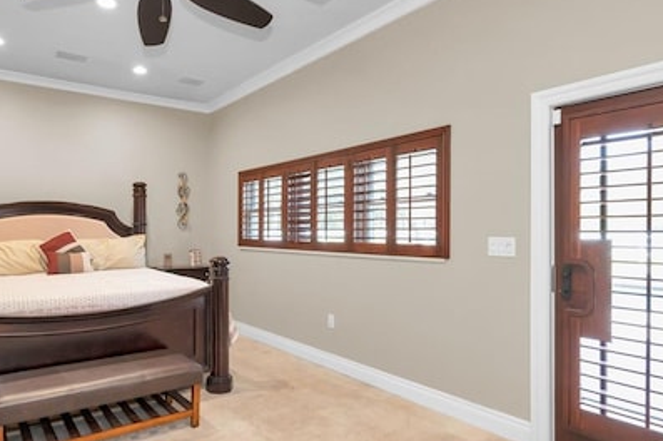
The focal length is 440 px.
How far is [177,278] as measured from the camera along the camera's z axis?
12.0ft

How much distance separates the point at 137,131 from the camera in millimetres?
5526

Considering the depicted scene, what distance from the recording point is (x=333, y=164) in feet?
13.9

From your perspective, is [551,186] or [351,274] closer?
[551,186]

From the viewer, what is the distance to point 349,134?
408 cm

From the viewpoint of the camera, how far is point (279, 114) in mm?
4910

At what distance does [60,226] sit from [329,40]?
345 centimetres

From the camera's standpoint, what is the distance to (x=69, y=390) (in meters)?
2.18

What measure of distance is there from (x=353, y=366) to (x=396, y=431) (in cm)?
105

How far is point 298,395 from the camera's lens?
3.36 m

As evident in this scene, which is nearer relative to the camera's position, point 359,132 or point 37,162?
point 359,132

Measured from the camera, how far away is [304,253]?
4.49 metres

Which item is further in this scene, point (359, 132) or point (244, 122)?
point (244, 122)

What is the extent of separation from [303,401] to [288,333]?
56.0 inches

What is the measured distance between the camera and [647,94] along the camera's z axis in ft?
8.30

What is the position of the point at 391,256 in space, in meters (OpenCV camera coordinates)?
(0.45, 0.31, 3.64)

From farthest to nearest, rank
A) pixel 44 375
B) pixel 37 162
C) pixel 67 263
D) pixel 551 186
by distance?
pixel 37 162, pixel 67 263, pixel 551 186, pixel 44 375

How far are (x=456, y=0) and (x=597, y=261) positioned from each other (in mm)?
1954

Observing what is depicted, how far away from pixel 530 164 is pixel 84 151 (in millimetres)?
4731

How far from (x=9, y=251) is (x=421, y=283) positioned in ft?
12.6

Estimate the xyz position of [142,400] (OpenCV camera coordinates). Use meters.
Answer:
(-1.39, 1.32, 2.97)

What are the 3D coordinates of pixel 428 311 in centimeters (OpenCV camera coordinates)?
(69, 69, 336)

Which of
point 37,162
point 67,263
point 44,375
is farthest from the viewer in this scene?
point 37,162
